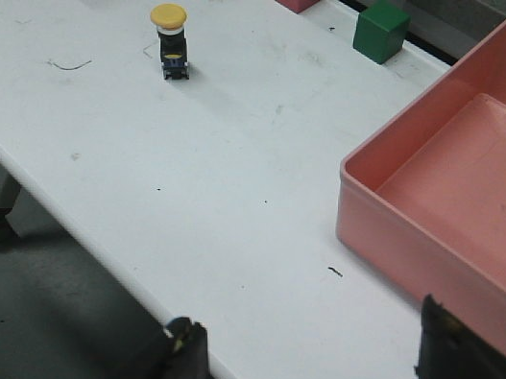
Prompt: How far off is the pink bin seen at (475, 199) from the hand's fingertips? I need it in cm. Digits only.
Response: 42.6

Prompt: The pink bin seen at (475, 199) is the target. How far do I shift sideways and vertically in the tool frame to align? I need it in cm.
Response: right: 17.7, down: 8.5

